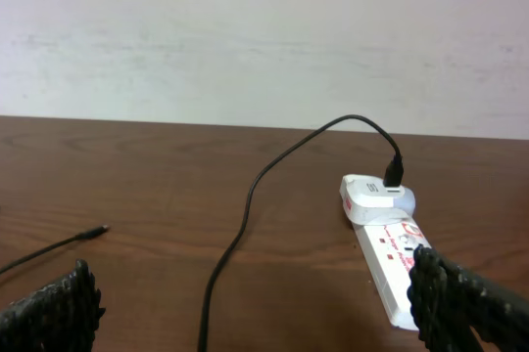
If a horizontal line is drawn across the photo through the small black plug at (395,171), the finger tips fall below it.
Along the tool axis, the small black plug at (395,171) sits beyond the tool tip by 9.2 in.
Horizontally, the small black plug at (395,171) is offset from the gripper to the right.
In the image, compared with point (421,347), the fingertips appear higher.
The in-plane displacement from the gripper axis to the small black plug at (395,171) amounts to 6.2 in right and 2.5 in down.
